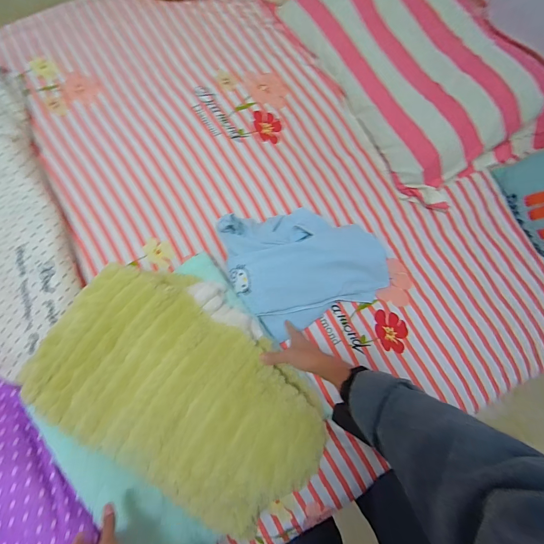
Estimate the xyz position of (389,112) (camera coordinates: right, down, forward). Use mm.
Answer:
(291, -406, 772)

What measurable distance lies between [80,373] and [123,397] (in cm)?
9.0

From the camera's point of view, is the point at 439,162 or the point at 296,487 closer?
the point at 296,487

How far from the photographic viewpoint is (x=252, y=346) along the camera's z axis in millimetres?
564

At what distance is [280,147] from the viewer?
0.806 m

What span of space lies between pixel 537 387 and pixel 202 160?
1.387 meters

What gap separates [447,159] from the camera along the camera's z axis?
773 mm

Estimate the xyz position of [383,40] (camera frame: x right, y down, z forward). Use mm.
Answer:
(290, -611, 794)

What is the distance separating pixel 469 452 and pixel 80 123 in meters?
0.993

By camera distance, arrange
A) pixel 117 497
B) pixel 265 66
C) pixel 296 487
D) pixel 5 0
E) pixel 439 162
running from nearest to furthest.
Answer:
pixel 296 487, pixel 117 497, pixel 439 162, pixel 265 66, pixel 5 0

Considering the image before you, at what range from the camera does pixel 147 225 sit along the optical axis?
0.748 meters

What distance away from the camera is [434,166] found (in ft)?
2.471

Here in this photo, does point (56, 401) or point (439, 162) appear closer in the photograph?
point (56, 401)

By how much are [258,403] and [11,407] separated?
0.500 m

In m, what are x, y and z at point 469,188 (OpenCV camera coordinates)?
(0.498, -0.215, 0.803)

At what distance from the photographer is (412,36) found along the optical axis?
2.473 feet

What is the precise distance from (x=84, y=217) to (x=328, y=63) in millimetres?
759

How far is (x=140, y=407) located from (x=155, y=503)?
20.6 cm

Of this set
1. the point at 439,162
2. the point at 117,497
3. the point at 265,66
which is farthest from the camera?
the point at 265,66

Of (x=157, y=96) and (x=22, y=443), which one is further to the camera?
(x=157, y=96)

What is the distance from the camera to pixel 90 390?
1.735ft

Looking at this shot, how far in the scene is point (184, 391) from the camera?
51.6cm

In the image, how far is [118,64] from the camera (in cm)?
80.7
